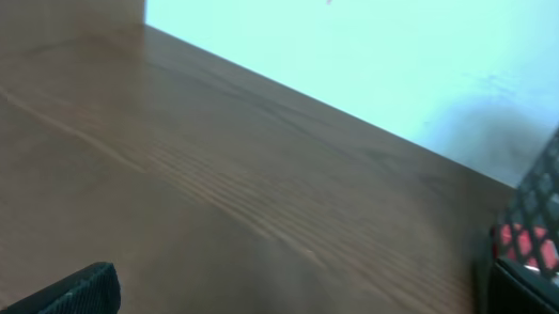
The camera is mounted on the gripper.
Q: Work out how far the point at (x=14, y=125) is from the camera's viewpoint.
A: 38.6cm
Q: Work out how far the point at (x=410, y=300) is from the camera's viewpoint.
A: 34.3cm
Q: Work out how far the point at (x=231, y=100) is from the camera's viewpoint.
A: 55.6cm
